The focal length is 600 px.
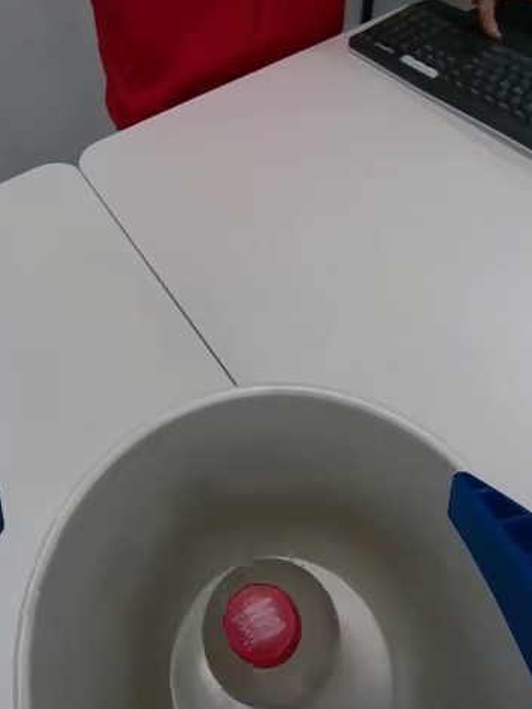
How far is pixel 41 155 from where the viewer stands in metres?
1.459

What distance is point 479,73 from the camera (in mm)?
766

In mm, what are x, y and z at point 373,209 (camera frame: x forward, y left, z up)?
(662, -118, 161)

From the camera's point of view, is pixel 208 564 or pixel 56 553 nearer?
pixel 56 553

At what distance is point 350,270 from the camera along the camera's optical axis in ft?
2.023

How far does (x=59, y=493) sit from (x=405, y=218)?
1.468 ft

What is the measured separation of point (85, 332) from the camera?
0.582 meters

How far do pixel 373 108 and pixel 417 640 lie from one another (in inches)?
24.72

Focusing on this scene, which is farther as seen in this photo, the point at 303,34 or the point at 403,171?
the point at 303,34

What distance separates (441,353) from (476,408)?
0.196ft

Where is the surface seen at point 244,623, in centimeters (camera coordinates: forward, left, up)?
(23.0, 0.8, -10.2)

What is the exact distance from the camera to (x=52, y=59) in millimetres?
1312

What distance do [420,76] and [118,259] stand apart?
1.524 feet

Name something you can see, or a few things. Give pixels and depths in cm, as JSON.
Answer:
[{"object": "black keyboard", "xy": [503, 81], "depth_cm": 75.4}, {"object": "gray bin", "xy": [106, 552], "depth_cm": 28.6}]

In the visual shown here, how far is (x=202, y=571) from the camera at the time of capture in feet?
1.277

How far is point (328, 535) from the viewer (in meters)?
0.384

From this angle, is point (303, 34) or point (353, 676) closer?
point (353, 676)

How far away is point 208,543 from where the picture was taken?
37.4cm
